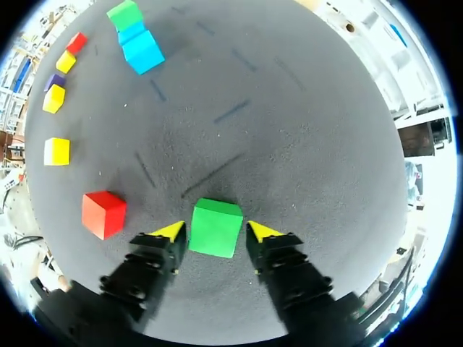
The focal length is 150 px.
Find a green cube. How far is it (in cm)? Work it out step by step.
Pixel: (218, 220)
Edge pixels: (191, 223), (238, 232)
Size in the image = sqrt((238 - 191)^2 + (232 - 223)^2) = 48 px
Actual size ≈ 2.8 cm
Distance = focal length * actual size / size in the image = 150 * 2.8 / 48 = 8.8 cm
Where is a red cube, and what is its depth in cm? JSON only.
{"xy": [103, 210], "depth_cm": 8.6}
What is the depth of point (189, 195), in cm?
11.6
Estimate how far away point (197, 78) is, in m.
0.117
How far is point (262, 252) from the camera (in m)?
0.070
